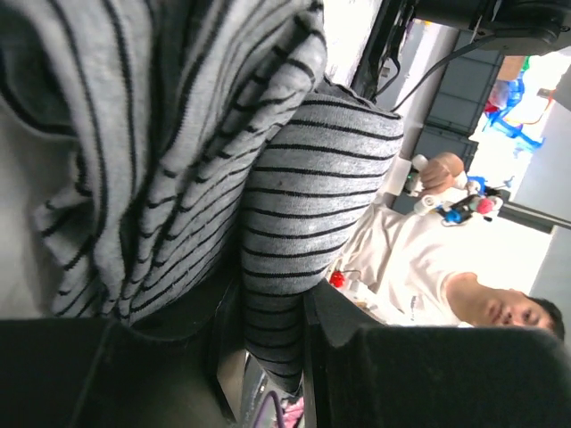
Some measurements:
Prompt: Which is further off, the spot at pixel (103, 28) or the spot at pixel (327, 258)?
a. the spot at pixel (103, 28)
b. the spot at pixel (327, 258)
Response: b. the spot at pixel (327, 258)

Prompt: the spot at pixel (255, 316) or the spot at pixel (508, 97) nearer to camera
a. the spot at pixel (255, 316)
b. the spot at pixel (508, 97)
Response: a. the spot at pixel (255, 316)

Prompt: The spot at pixel (492, 24) and the spot at pixel (444, 130): which one is nearer to the camera?
a. the spot at pixel (444, 130)
b. the spot at pixel (492, 24)
Response: b. the spot at pixel (492, 24)

Prompt: Estimate the real-world distance between the spot at pixel (126, 185) and the spot at pixel (103, 28). I need it in cm.
Response: 2.5 centimetres

